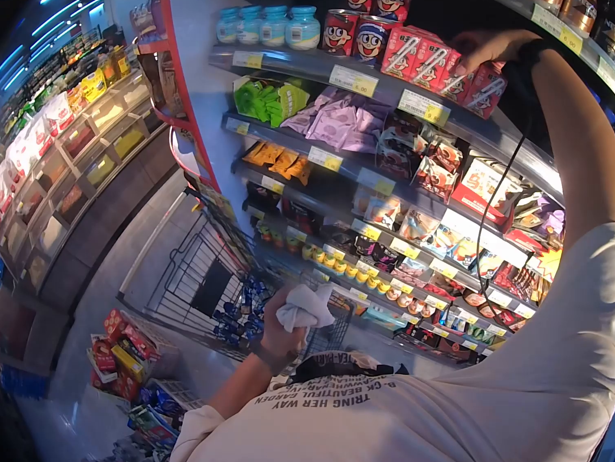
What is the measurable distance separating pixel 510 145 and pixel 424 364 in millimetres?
1491

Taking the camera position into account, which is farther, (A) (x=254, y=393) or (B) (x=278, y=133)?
(B) (x=278, y=133)

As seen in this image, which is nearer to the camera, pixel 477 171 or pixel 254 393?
pixel 254 393

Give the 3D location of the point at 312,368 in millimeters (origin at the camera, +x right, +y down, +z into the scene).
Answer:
(3, 244, 399)

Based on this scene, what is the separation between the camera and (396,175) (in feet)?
1.708

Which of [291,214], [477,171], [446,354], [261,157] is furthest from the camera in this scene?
[446,354]

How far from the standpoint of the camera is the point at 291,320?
0.391 metres

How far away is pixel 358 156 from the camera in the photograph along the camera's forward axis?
21.58 inches

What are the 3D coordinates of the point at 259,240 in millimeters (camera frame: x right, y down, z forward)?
(-240, 46, 1237)

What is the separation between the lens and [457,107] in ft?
1.043

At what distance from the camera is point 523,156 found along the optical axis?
28.8 cm

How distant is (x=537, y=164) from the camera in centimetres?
27.7

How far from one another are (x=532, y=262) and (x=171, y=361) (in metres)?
1.774

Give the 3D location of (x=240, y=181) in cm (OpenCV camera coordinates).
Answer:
(-25.3, -18.2, 90.2)

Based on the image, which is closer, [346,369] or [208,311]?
[346,369]

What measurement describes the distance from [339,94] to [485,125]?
36.7 centimetres

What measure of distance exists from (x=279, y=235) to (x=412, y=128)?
2.426 ft

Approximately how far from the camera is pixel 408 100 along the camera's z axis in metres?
0.347

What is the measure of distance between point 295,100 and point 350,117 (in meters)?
0.152

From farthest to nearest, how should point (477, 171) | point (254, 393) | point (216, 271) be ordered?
1. point (216, 271)
2. point (477, 171)
3. point (254, 393)

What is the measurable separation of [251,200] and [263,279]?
424 millimetres

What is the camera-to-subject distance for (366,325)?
53.91 inches

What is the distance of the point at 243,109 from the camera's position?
62.6 cm
